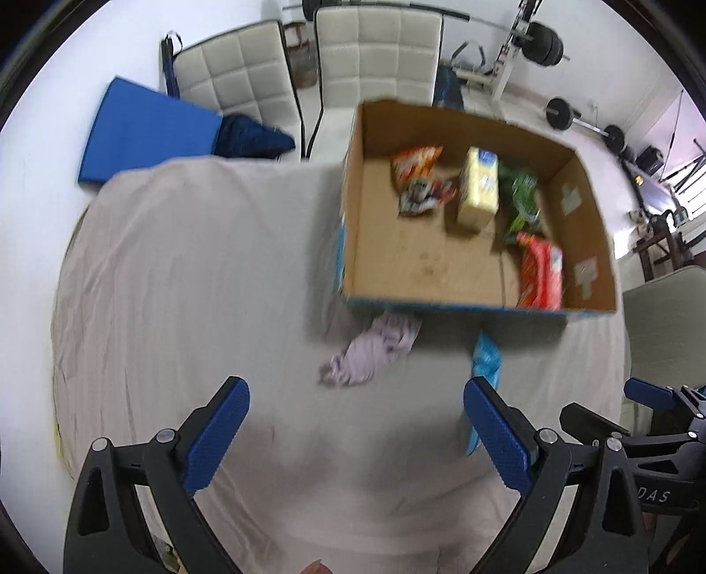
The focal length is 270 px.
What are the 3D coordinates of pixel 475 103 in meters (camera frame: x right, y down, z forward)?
(0.822, -1.329, 1.347)

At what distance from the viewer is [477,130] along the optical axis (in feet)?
0.932

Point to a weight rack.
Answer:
(543, 44)

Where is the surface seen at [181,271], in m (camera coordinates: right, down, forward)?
(-0.247, -0.040, 0.329)

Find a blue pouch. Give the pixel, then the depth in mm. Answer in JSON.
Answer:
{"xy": [486, 358], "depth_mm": 284}

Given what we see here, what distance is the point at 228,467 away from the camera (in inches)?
10.52

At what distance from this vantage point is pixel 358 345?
27.4cm

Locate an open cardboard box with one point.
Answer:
[353, 211]

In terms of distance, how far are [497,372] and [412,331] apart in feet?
0.395

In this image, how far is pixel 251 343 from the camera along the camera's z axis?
0.308m

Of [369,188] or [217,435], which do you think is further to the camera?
[369,188]

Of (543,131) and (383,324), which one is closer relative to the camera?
(383,324)

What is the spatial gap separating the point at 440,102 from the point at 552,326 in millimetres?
1352

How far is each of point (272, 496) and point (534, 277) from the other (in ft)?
1.410

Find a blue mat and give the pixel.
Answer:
(141, 133)

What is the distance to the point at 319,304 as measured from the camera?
0.319 metres

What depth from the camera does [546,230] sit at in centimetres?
32.9

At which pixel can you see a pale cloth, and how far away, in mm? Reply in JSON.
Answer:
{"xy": [185, 265], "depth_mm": 331}

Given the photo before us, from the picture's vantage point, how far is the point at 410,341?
0.272 m

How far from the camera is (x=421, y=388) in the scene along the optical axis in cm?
29.5

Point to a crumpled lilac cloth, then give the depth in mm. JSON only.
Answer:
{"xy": [370, 351], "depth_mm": 272}

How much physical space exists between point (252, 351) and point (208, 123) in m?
0.737

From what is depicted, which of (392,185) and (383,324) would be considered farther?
(392,185)
